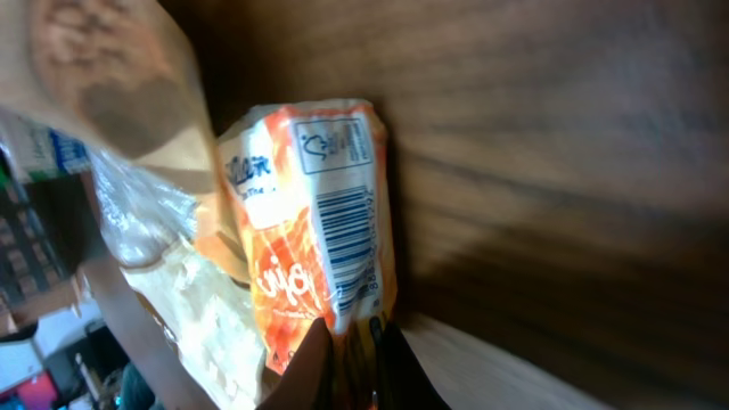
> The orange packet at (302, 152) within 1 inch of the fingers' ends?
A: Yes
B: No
B
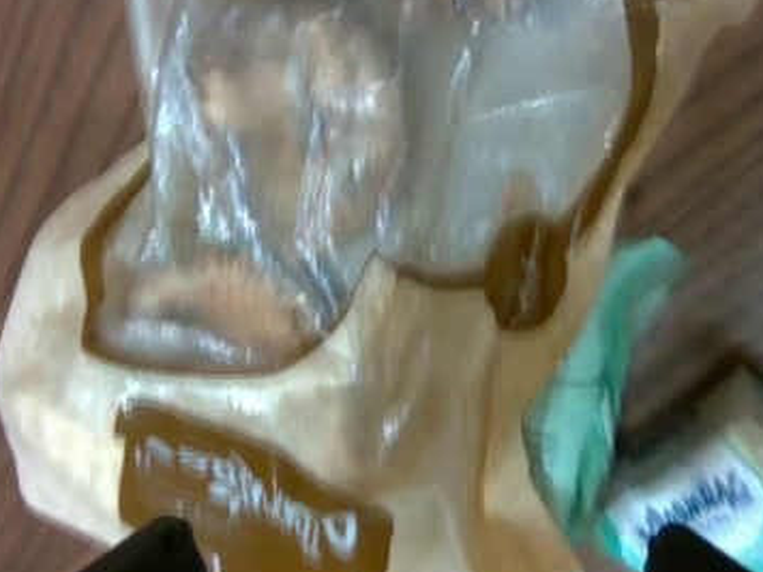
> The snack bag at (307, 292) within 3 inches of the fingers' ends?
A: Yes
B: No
A
